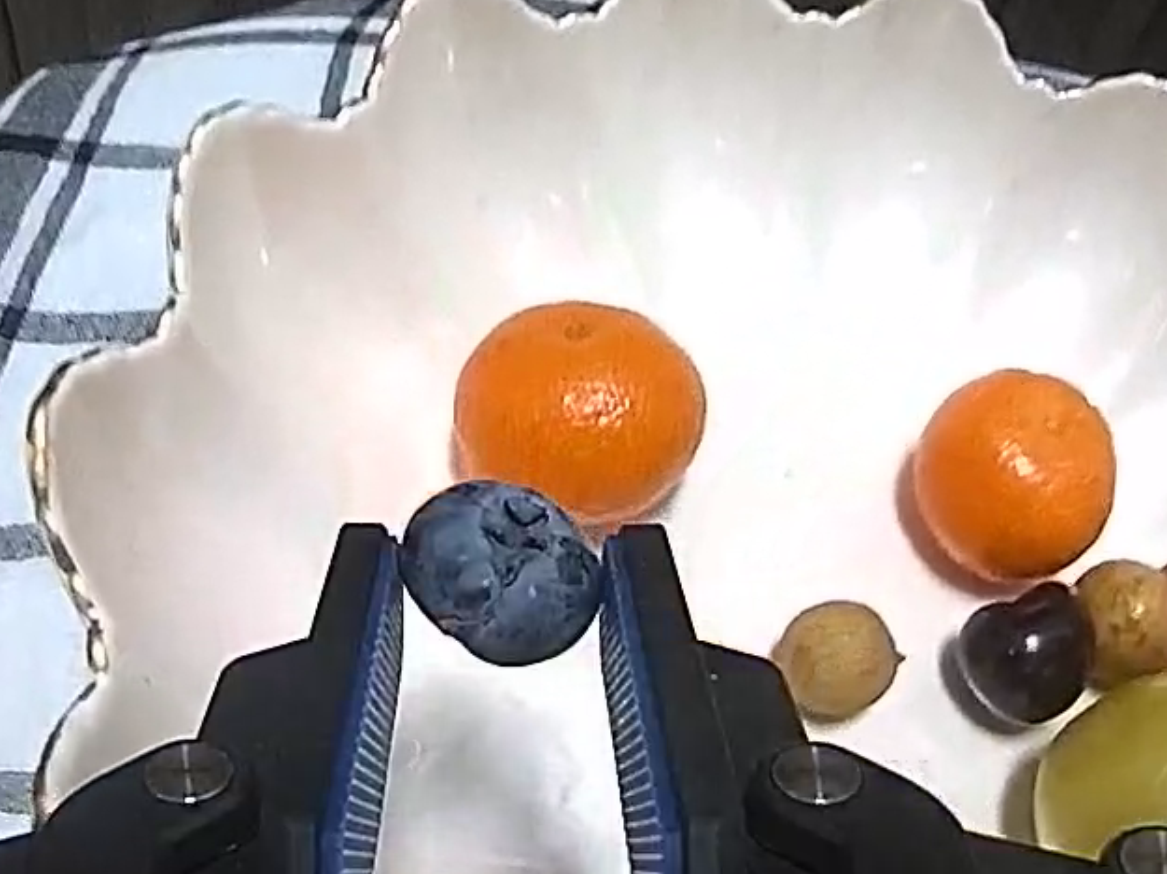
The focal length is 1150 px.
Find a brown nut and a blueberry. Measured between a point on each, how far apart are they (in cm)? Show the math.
Brown nut: at (831, 660), depth ≈ 19.1 cm
Blueberry: at (505, 572), depth ≈ 11.5 cm
Offset in the image plane ≈ 7.0 cm
Depth offset = 19.1 - 11.5 = 7.6 cm
Straight-line distance = √(offset in the image plane² + depth offset²) = √(7.0² + 7.6²) = 10.3 cm
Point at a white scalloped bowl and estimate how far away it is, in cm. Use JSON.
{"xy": [703, 155], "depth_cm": 26.0}
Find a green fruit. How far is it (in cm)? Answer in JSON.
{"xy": [1160, 770], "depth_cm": 15.4}
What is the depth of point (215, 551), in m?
0.176
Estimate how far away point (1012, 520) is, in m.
0.204
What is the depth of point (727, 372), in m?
0.253
